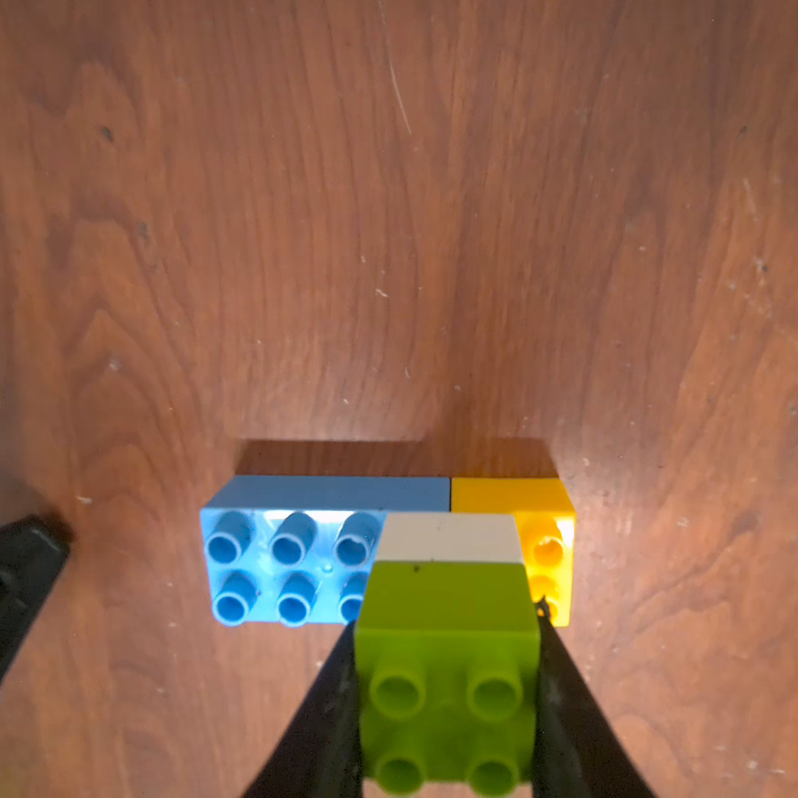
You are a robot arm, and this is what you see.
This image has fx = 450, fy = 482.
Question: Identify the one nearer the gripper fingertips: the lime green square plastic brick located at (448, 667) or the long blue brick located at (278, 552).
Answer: lime green square plastic brick

